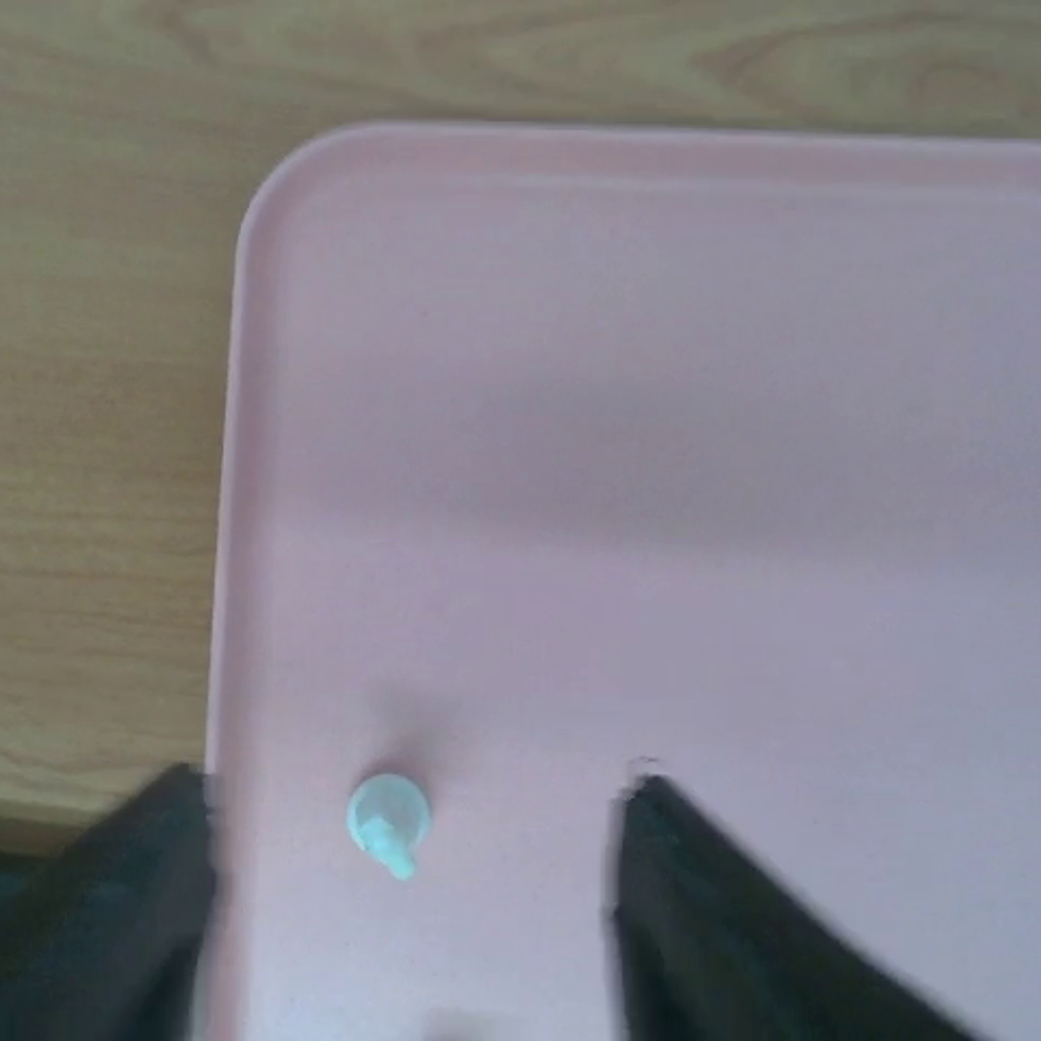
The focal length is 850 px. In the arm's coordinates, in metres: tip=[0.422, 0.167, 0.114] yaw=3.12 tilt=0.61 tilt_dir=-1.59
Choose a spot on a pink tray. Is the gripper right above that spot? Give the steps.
Pink tray: at (686, 450)
Spot straight below the gripper: (426, 736)
Error right in the image ≈ 0.062 m
Error up in the image ≈ 0.067 m
Image right, in the arm's axes = (cos(yaw), sin(yaw)) = (cos(3.12), sin(3.12)) = (-1.000, 0.022)
Image up, in the arm's axes = (-sin(yaw), cos(yaw)) = (-0.022, -1.000)
Move = error right × image right + error up × image up = 0.062 × (-1.000, 0.022) + 0.067 × (-0.022, -1.000) = (-0.063, -0.066) m
Target = tip + move = (0.422, 0.167) + (-0.063, -0.066) = (0.359, 0.101) m
Distance to move = √((-0.063)² + (-0.066)²) = 0.091 m
Lined up (within 0.02 m)? 0.091 ≥ 0.02, so no
